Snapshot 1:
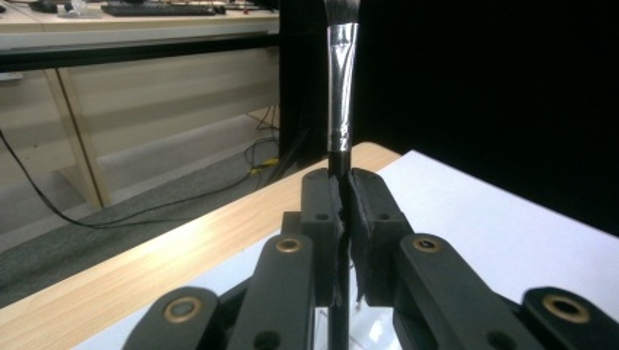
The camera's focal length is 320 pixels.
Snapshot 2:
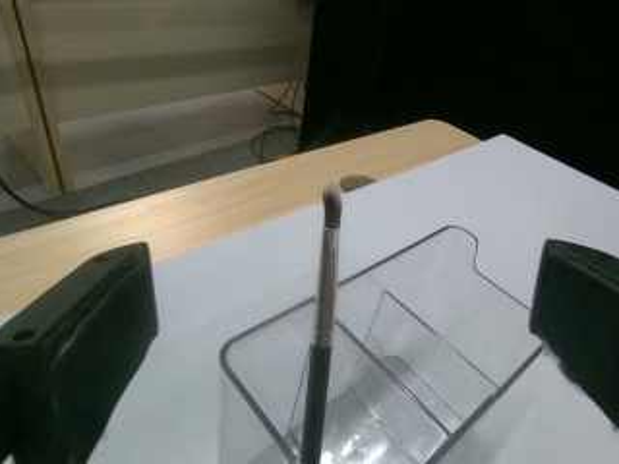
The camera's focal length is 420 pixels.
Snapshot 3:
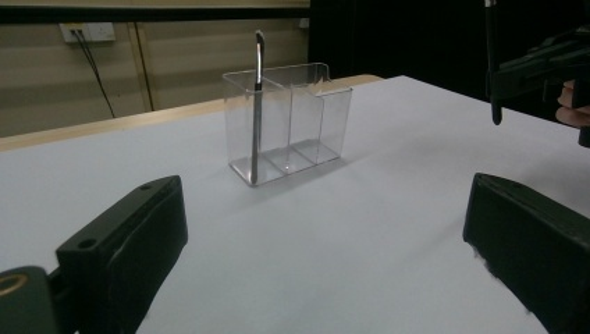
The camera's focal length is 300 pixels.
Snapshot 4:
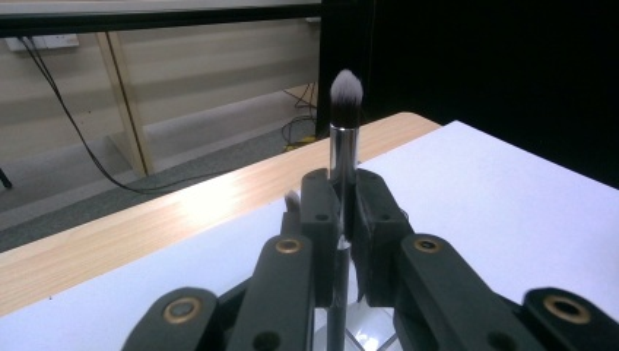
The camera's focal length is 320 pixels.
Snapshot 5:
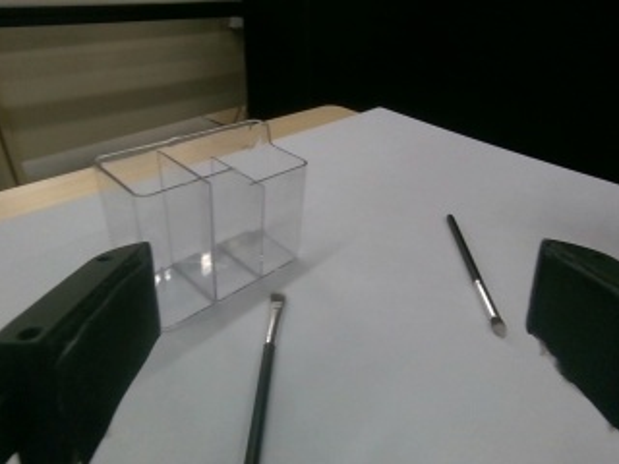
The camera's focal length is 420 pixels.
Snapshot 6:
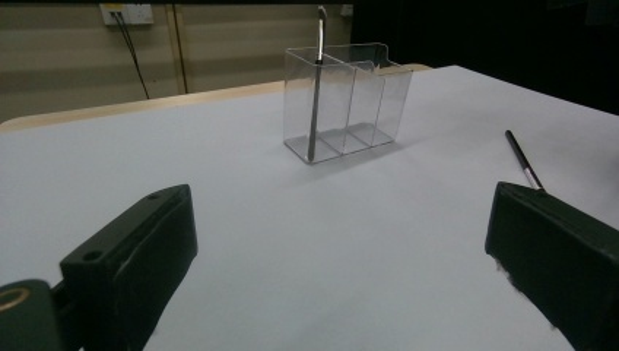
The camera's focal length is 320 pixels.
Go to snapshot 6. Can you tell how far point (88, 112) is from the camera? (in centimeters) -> 43.7
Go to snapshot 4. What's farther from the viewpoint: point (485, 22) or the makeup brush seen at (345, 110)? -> point (485, 22)
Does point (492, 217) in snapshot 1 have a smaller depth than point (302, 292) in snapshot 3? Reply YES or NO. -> NO
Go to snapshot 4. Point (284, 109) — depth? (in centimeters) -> 207.5
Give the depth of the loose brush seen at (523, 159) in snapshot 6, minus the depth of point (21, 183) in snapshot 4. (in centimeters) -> -95.4
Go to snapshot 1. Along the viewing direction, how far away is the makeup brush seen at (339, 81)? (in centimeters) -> 9.5
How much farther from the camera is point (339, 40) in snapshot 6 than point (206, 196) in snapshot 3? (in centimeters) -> 156.9
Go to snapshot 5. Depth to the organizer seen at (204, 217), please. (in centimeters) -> 24.6
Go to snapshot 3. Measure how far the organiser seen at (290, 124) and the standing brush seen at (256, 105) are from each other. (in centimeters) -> 4.0
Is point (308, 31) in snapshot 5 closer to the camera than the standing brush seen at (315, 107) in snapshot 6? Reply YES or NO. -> NO
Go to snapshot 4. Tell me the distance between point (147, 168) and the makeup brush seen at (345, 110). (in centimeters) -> 152.8
